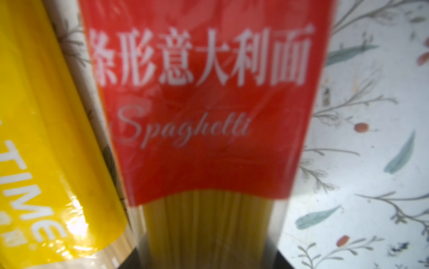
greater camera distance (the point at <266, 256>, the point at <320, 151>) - the point at <320, 151>
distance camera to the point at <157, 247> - 62 mm
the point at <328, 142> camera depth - 87 mm
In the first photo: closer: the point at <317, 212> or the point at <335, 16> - the point at <335, 16>
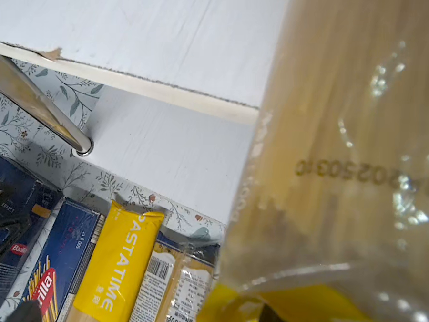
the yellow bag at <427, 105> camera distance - 86 mm
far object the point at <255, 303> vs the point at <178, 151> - the point at <178, 151>
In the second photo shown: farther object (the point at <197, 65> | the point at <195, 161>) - the point at <195, 161>
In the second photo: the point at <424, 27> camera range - 93 mm
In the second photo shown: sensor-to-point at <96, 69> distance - 148 mm
